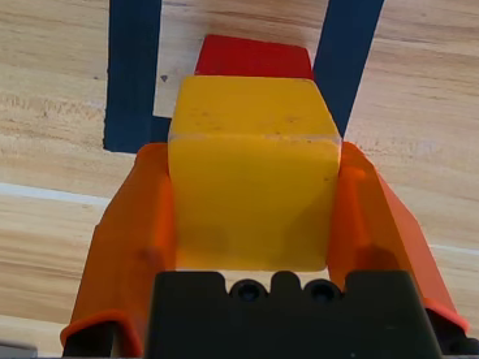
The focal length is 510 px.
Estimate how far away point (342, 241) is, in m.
0.12
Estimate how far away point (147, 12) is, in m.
0.20
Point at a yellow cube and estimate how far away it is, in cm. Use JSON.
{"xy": [255, 141], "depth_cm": 11.9}
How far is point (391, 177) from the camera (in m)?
0.23
